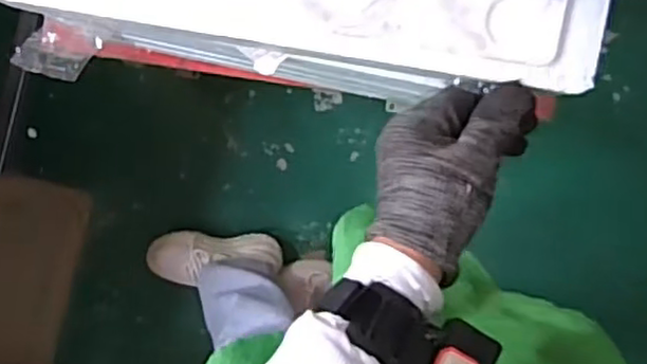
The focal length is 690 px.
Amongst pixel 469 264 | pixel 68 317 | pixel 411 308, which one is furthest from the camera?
pixel 68 317

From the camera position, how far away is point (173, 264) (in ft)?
4.176

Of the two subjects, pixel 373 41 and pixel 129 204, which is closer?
pixel 373 41

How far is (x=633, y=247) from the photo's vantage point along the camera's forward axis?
57.37 inches

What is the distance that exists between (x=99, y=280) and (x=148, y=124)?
1.085ft

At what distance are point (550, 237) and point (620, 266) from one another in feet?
0.405

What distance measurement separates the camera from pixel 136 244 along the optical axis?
4.469 ft

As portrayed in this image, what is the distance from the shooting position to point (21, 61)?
1.409 ft

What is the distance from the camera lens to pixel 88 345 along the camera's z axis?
1363 millimetres

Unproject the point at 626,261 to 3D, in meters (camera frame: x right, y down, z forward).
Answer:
(0.546, 0.142, 1.465)

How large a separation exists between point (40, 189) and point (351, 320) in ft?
3.518

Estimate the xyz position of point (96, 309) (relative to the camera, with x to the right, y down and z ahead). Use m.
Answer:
(-0.455, 0.258, 1.357)

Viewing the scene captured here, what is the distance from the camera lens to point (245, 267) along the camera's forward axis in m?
1.242

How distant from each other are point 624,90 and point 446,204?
111.9cm

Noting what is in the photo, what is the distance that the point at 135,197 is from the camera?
4.445 ft

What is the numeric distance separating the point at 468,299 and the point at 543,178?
2.887 ft

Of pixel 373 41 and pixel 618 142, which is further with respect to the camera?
pixel 618 142

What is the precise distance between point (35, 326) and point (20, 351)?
5.7cm

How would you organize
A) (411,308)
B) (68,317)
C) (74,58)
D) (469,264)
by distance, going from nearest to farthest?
(411,308) → (74,58) → (469,264) → (68,317)

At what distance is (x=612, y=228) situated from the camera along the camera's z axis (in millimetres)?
1461

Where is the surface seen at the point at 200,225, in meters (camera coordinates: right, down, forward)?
(-0.246, 0.087, 1.365)

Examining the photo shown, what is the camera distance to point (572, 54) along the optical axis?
0.420 m
